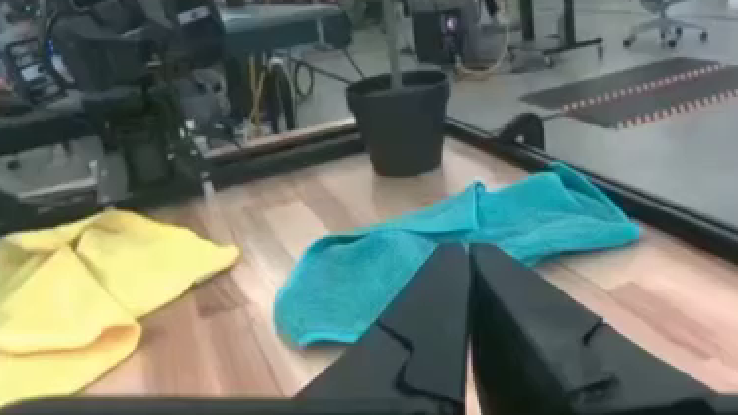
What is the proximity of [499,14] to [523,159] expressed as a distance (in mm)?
4595

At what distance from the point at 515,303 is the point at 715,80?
14.396 feet

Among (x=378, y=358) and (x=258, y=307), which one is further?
(x=258, y=307)

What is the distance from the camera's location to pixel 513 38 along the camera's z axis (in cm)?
509.3

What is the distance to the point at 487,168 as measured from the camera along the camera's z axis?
2.316 ft

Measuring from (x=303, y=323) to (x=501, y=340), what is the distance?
0.382 metres

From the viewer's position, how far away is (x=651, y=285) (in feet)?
1.455

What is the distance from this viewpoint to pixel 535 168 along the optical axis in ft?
2.199

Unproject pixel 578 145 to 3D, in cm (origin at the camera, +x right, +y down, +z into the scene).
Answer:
(105.4, -31.3, 315.5)

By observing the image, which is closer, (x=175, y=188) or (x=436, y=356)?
(x=436, y=356)

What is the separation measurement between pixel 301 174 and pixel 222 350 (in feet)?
1.147

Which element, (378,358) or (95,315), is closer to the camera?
(378,358)

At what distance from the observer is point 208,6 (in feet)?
1.995

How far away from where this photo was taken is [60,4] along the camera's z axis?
0.569 m

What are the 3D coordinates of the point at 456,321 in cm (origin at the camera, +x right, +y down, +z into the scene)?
(1.0, 1.3, 7.6)

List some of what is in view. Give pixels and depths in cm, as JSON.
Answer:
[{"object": "teal towel", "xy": [382, 267], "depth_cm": 47.9}]

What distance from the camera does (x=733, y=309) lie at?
1.331 feet

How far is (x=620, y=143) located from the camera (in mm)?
3108
